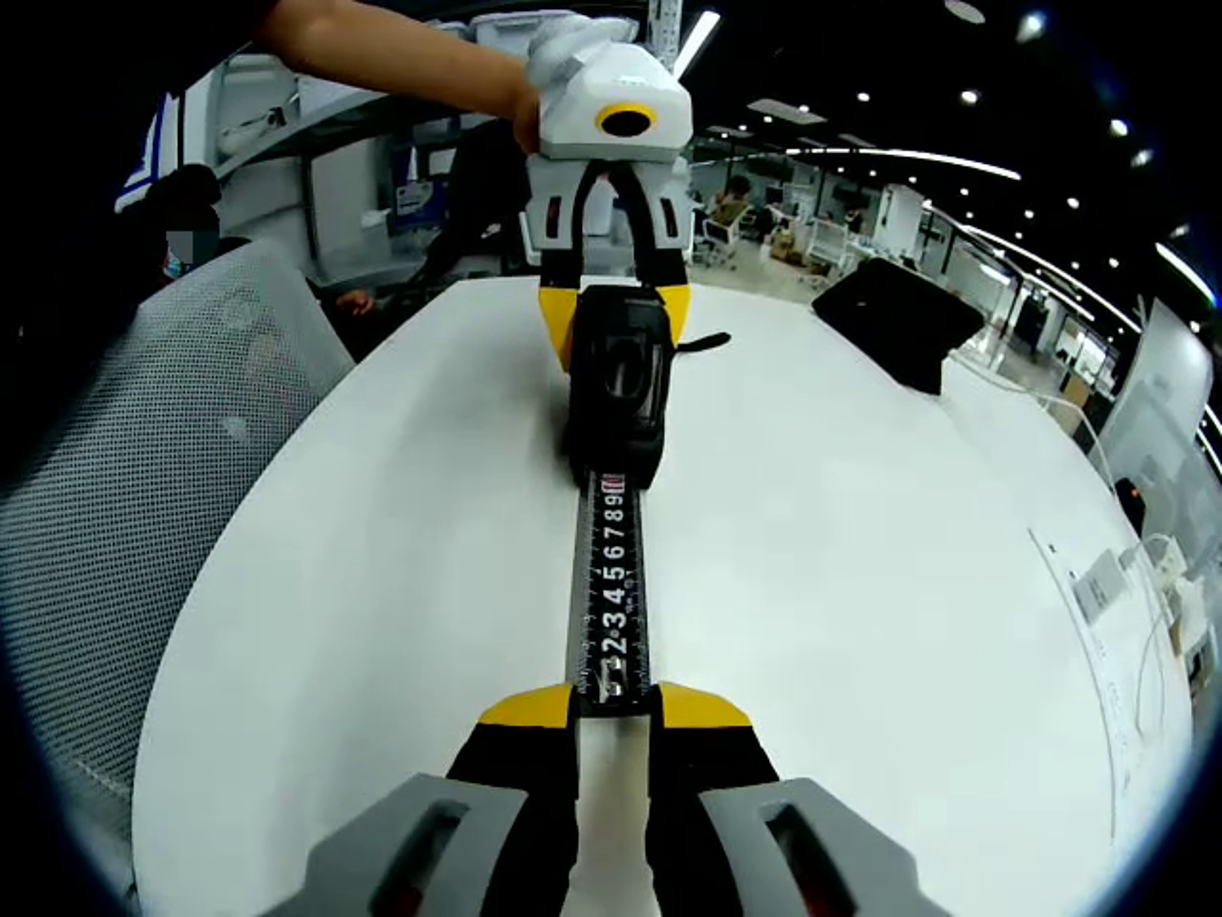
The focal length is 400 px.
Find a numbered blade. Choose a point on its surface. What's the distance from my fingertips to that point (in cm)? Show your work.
Where the fingertips would meet: pixel (628, 671), depth ≈ 12.5 cm
Numbered blade: pixel (613, 650), depth ≈ 12.9 cm
Ahead = object depth - fingertip depth = 12.9 - 12.5 = 0.4 cm
Right of the fingertips ≈ -0.5 cm
Down from the fingertips ≈ -0.6 cm
Distance = √(ahead² + right² + down²) = √(0.4² + (-0.5)² + (-0.6)²) = 0.9 cm
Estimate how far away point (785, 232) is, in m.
3.956
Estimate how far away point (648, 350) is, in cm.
17.4
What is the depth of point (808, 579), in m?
0.170
